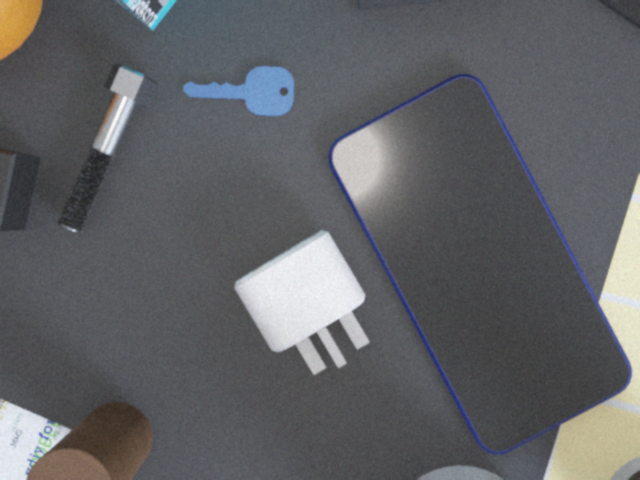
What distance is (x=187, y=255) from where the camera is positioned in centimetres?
44.3

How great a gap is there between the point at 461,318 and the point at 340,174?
8.2 cm

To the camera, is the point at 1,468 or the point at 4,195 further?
the point at 1,468

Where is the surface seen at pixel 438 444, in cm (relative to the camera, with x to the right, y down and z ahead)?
(5.3, 9.1, 44.6)

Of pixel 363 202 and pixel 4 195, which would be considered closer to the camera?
pixel 4 195

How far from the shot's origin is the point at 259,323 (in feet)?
1.368

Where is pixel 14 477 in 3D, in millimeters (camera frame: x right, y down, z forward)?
(-137, 106, 446)

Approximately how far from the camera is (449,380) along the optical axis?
0.437m

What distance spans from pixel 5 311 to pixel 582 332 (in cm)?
25.5

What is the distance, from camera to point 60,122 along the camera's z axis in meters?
0.442

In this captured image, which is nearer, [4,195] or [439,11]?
[4,195]

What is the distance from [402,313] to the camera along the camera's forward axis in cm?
44.4

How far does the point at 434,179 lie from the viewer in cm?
43.4

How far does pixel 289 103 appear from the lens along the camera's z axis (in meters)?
0.438

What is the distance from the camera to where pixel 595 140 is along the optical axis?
44.1cm

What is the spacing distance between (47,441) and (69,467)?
9.1cm

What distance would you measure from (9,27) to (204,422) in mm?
188
